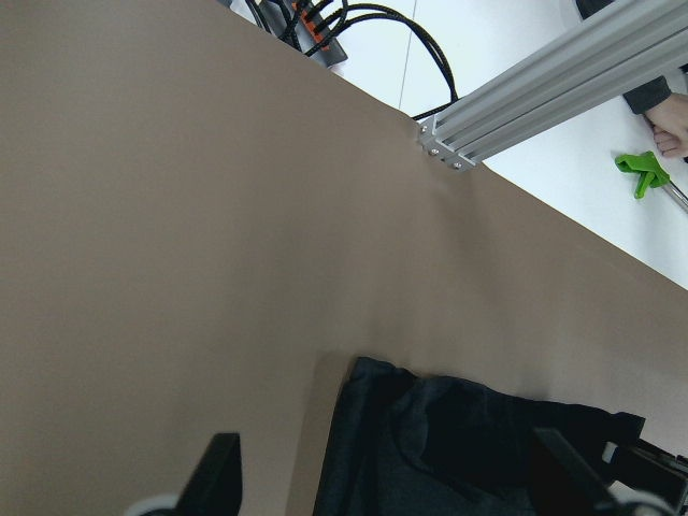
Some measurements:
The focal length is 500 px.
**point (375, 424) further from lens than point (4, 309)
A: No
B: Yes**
B

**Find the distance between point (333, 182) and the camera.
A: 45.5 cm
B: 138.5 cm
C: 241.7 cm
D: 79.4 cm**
A

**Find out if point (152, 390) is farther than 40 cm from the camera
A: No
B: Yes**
A

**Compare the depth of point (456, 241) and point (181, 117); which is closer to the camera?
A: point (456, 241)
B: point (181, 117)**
B

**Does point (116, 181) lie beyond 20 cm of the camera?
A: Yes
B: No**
A

